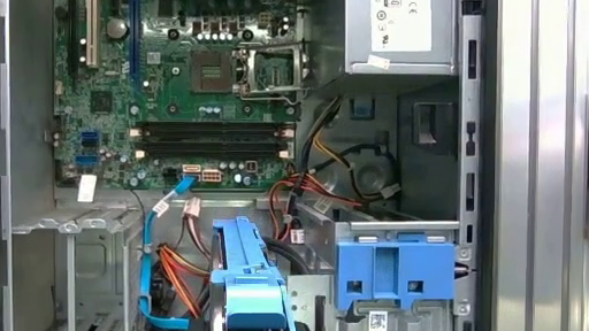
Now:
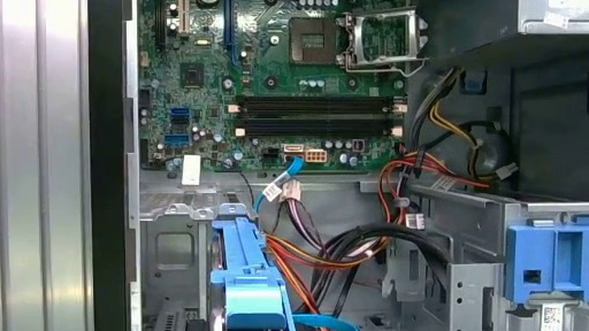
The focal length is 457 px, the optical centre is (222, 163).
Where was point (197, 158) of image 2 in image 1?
[93, 177]
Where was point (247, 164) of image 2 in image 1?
[151, 183]
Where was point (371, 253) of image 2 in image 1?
hidden
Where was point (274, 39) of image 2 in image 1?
[175, 70]
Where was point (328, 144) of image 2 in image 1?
[223, 165]
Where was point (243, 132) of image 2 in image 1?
[142, 154]
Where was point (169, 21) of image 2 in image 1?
[80, 53]
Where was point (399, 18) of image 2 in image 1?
[288, 52]
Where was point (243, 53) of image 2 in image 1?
[147, 82]
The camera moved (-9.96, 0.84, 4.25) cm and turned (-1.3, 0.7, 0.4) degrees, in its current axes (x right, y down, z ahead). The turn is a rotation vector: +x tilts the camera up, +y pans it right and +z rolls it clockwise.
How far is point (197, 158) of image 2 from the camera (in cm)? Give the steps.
In image 1: (93, 177)
Lens distortion: small
Without the rotation = (93, 177) rotated by (1.3, -0.7, -0.4) degrees = (87, 168)
Parallax in x = 87 - 197 = -110 px
Pixels from centre = 87 - 222 = -135 px
Depth = (focal length * move right - pixels from centre * move ahead) / parallax = (457 * (-9.96) - (-135) * 4.25) / (-110) = (-4551.72 - (-573.75)) / (-110) = -3977.97 / (-110) = 36.2 cm
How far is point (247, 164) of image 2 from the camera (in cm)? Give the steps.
In image 1: (151, 183)
Lens distortion: small
Without the rotation = (151, 183) rotated by (1.3, -0.7, -0.4) degrees = (145, 173)
Parallax in x = 145 - 247 = -102 px
Pixels from centre = 145 - 222 = -77 px
Depth = (focal length * move right - pixels from centre * move ahead) / parallax = (457 * (-9.96) - (-77) * 4.25) / (-102) = (-4551.72 - (-327.25)) / (-102) = -4224.47 / (-102) = 41.4 cm
